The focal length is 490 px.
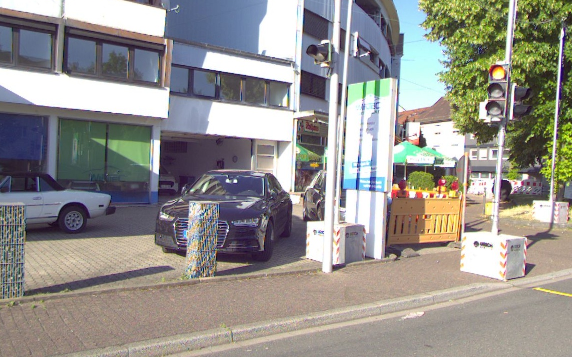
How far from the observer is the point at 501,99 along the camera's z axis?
827cm

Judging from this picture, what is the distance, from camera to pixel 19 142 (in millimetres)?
15109

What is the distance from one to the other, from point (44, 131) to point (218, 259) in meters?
10.6

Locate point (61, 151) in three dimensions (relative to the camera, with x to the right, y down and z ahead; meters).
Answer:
(-7.56, -0.89, 15.92)

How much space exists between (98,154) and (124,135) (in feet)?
3.83

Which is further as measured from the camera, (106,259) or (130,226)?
(130,226)

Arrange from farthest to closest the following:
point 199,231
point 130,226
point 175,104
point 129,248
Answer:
point 175,104, point 130,226, point 129,248, point 199,231

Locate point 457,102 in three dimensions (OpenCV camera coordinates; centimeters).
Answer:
(571, -246, 1721)

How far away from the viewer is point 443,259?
921 centimetres

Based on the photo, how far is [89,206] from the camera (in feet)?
34.2

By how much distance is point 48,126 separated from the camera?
1558cm

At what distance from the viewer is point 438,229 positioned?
429 inches

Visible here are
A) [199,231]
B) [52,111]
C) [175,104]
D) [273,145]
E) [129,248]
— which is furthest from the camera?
[273,145]

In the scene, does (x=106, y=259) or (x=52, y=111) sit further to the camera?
(x=52, y=111)

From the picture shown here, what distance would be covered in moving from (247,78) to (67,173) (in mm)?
10054

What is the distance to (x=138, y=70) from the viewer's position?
61.9 ft

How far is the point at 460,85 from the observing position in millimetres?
17679

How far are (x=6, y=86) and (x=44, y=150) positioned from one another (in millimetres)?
2230

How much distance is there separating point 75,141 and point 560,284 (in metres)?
14.3

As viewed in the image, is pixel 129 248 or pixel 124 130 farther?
pixel 124 130

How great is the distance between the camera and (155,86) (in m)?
17.0

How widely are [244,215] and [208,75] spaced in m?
17.2

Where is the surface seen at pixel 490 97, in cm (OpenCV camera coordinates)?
(319, -123, 808)
